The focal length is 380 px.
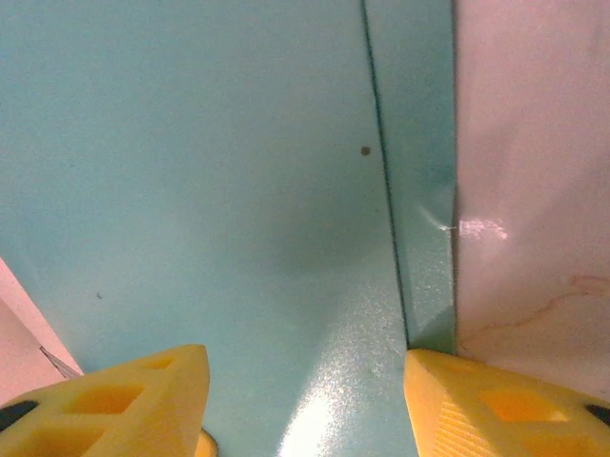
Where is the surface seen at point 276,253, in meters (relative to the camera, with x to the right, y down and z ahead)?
(-0.007, 0.006, 0.094)

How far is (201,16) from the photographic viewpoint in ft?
0.223

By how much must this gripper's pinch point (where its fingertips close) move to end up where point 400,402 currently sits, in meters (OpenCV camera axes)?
(0.025, 0.014, 0.008)

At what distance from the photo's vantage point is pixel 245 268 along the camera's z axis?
10.5cm

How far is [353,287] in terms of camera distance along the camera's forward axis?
0.085 m

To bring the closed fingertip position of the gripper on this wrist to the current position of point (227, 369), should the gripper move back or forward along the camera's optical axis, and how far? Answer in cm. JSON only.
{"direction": "forward", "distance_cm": 5.5}

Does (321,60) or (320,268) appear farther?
(320,268)

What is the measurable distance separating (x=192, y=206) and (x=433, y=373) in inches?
2.84

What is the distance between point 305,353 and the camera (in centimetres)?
11.2

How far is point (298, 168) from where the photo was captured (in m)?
0.075

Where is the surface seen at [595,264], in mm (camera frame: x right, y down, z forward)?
(44, 5, 56)

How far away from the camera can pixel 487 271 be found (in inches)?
2.60

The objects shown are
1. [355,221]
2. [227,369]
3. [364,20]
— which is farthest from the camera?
[227,369]

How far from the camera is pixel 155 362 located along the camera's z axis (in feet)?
0.261

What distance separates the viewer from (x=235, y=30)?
0.066 metres

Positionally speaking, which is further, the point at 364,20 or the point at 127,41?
the point at 127,41

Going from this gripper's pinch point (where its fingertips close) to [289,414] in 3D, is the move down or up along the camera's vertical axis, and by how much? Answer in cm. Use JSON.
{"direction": "down", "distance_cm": 3.8}

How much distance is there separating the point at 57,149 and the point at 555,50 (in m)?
0.142

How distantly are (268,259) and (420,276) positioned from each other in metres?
0.040

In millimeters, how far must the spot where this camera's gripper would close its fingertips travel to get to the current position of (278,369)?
38

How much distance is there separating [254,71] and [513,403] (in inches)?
3.09

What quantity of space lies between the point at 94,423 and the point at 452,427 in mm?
60

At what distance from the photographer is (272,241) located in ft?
0.302

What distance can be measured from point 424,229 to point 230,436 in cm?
16.7

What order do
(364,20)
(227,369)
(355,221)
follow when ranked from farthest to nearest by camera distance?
(227,369), (355,221), (364,20)

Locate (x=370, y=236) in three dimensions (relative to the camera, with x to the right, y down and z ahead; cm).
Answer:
(1.3, 0.2, 7.5)

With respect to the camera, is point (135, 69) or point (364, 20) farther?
point (135, 69)
